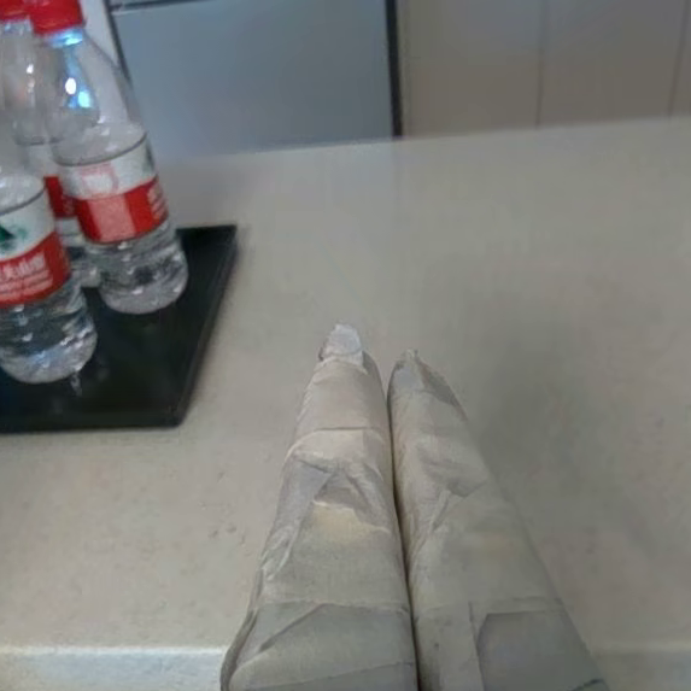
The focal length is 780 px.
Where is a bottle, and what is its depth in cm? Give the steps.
Pixel: (112, 188)
Endpoints: (59, 165), (147, 138)
Size in the image = sqrt((147 - 59)^2 + (165 - 138)^2) = 92 px
Real size: about 5.7 cm
Distance from the camera = focal length * real size / size in the image = 780 * 5.7 / 92 = 48.3 cm
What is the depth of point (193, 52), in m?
1.676
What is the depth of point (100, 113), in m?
0.470
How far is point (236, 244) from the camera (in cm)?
59.7
